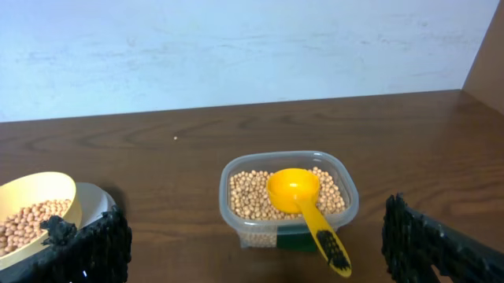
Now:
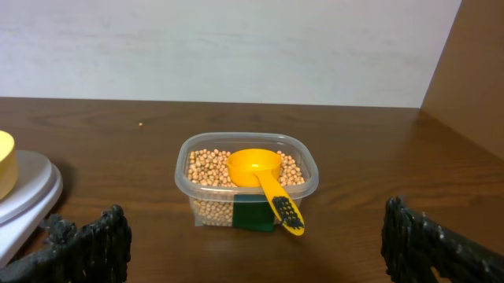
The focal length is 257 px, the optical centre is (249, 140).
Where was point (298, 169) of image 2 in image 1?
[336, 187]
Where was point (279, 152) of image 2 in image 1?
[315, 169]
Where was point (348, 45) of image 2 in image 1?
[379, 32]
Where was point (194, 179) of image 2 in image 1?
[238, 207]
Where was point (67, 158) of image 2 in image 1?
[115, 181]
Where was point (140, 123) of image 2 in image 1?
[175, 137]
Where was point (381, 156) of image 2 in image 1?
[419, 154]
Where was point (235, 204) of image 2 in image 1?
[278, 235]
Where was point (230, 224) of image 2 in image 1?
[274, 246]
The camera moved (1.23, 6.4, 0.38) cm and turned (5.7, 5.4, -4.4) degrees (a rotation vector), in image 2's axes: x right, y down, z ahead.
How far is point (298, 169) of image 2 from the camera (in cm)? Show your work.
Match in image 1: (336, 187)
Lens distortion: small
With the camera's turn undone = (336, 187) rotated by (-5.7, -5.4, 4.4) degrees = (307, 218)
Shift in y = 218 - 169 = 49 px
Pixels from centre = 218 - 140 = 78 px
Depth = (focal length * move down - pixels from centre * move ahead) / shift = (257 * 6.4 - 78 * 0.38) / 49 = (1644.8 - 29.64) / 49 = 1615.16 / 49 = 33.0 cm
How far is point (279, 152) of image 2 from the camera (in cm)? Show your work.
Match in image 1: (315, 169)
Lens distortion: small
With the camera's turn undone = (315, 169) rotated by (-5.7, -5.4, 4.4) degrees = (287, 199)
Shift in y = 199 - 152 = 47 px
Pixels from centre = 199 - 140 = 59 px
Depth = (focal length * move down - pixels from centre * move ahead) / shift = (257 * 6.4 - 59 * 0.38) / 47 = (1644.8 - 22.42) / 47 = 1622.38 / 47 = 34.5 cm
